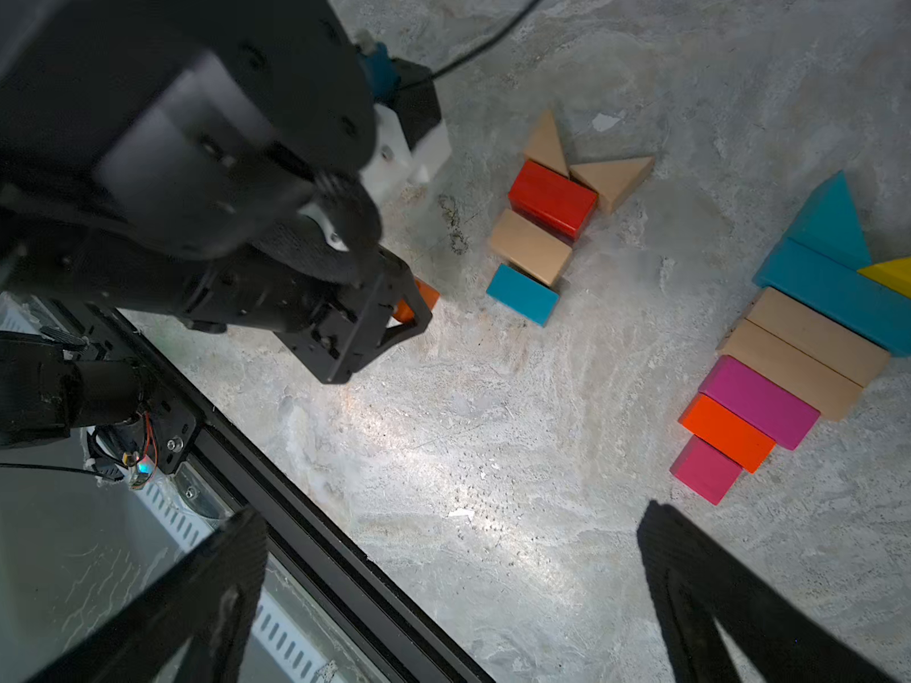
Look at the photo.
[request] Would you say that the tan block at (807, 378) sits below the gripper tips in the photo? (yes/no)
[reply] No.
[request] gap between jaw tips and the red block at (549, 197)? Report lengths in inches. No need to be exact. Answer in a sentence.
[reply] The distance from the fingertips to the red block at (549, 197) is 10 in.
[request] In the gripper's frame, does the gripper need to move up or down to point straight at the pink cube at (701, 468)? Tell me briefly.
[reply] Shift down.
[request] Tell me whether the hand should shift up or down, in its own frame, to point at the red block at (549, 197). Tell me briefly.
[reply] It's up in the gripper's frame.
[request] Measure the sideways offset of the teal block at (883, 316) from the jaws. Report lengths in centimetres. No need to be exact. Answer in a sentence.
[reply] The side-to-side move that centers the gripper on the teal block at (883, 316) is 27 cm to the right.
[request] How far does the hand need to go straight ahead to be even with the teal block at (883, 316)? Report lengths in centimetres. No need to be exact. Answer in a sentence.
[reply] Moving straight along its axis, the tool tip reaches the level of the teal block at (883, 316) after 16 cm.
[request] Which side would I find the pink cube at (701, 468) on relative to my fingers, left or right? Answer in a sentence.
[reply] Relative to the end effector, the pink cube at (701, 468) falls on the right.
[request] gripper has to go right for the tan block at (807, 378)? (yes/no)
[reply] Yes
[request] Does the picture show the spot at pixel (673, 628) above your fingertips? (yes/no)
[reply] No.
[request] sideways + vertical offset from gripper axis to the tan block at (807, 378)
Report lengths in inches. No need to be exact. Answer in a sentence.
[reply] Move the gripper 9 in to the right and 2 in down.
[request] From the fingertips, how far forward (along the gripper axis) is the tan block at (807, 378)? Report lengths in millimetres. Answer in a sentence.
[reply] The remaining forward travel before the fingers are even with the tan block at (807, 378) is 150 mm.
